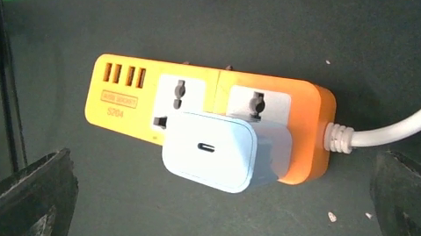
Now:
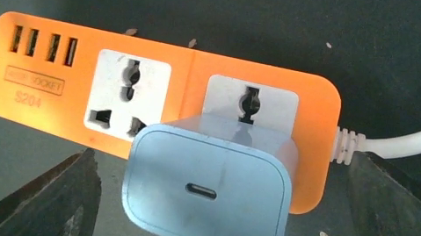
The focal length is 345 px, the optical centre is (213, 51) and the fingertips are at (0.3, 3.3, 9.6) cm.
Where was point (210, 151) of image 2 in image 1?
[211, 122]
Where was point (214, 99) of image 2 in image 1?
[234, 103]
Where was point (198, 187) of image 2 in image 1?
[205, 145]
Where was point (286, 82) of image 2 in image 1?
[282, 87]
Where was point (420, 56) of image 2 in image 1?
[400, 65]
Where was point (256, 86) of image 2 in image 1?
[261, 91]
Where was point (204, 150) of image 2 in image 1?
[208, 122]
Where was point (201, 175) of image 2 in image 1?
[206, 137]
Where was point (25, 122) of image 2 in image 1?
[113, 128]
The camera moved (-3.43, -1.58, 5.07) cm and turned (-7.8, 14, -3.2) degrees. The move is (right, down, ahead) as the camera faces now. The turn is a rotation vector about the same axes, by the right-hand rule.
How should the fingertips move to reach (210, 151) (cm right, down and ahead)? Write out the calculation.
In image 1: (211, 122)
Lens distortion: small
Without the rotation = (211, 122) rotated by (7.8, -14, 3.2) degrees = (123, 73)
Parallax in x = 123 - 210 = -87 px
Pixels from centre = 123 - 213 = -90 px
Depth = (focal length * move right - pixels from centre * move ahead) / parallax = (345 * (-3.43) - (-90) * 5.07) / (-87) = (-1183.35 - (-456.3)) / (-87) = -727.05 / (-87) = 8.4 cm
Right of the camera = (x - centre x) * depth / focal length = (210 - 213) * 8.4 / 345 = -0.1 cm
Down from the camera = (y - centre y) * depth / focal length = (151 - 51) * 8.4 / 345 = 2.4 cm
Offset = (right, down, depth) - fingertips = (-0.1, 2.4, 8.4) - (0.3, 3.3, 9.6) = (-0.4, -0.9, -1.2) cm
Between the fingers? maybe
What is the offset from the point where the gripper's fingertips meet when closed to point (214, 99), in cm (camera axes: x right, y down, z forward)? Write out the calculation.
In image 1: (234, 103)
Lens distortion: small
Without the rotation = (234, 103) rotated by (7.8, -14, 3.2) degrees = (147, 55)
Parallax in x = 147 - 214 = -67 px
Pixels from centre = 147 - 213 = -66 px
Depth = (focal length * move right - pixels from centre * move ahead) / parallax = (345 * (-3.43) - (-66) * 5.07) / (-67) = (-1183.35 - (-334.62)) / (-67) = -848.73 / (-67) = 12.7 cm
Right of the camera = (x - centre x) * depth / focal length = (214 - 213) * 12.7 / 345 = 0.0 cm
Down from the camera = (y - centre y) * depth / focal length = (99 - 51) * 12.7 / 345 = 1.8 cm
Offset = (right, down, depth) - fingertips = (0.0, 1.8, 12.7) - (0.3, 3.3, 9.6) = (-0.3, -1.5, 3.1) cm
Between the fingers? no
